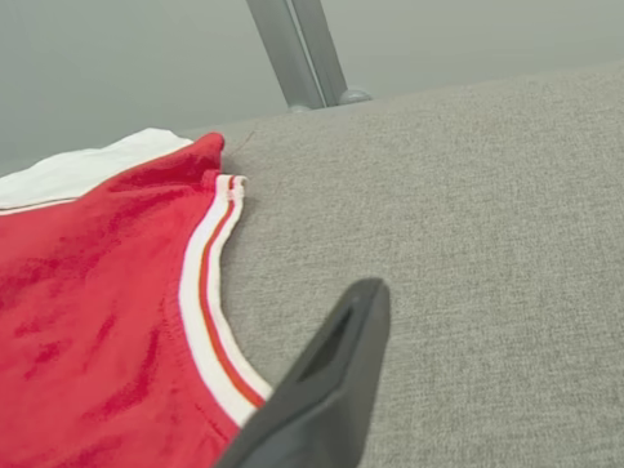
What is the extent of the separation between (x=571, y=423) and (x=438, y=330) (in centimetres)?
5.9

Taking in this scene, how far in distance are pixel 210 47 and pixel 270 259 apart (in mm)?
517

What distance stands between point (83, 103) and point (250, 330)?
64.0 cm

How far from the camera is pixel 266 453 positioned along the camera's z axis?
0.250ft

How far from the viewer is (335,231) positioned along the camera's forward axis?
28.5 centimetres

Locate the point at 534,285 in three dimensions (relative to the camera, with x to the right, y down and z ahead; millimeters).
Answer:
(79, 19, 221)

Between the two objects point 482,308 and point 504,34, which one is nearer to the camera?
point 482,308

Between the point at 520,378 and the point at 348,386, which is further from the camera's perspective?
the point at 520,378

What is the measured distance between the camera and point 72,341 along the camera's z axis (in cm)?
26.2

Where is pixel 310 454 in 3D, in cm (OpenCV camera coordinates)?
(0.0, 2.6, 7.7)

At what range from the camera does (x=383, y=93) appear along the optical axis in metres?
0.75

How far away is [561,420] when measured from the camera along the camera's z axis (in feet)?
0.58

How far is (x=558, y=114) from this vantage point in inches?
12.71

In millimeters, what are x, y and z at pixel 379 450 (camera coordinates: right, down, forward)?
(20, 65, 190)

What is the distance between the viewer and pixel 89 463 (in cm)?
21.3

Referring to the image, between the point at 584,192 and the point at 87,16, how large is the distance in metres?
0.64

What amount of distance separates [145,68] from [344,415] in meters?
0.74

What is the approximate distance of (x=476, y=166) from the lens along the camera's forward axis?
0.978ft

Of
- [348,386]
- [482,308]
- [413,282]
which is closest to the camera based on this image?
[348,386]

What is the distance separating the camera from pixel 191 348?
0.24 m

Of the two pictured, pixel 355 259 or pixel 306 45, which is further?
pixel 306 45

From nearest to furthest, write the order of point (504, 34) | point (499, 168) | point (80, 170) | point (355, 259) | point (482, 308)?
point (482, 308) → point (355, 259) → point (499, 168) → point (80, 170) → point (504, 34)

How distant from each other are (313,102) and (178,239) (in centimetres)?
49.7
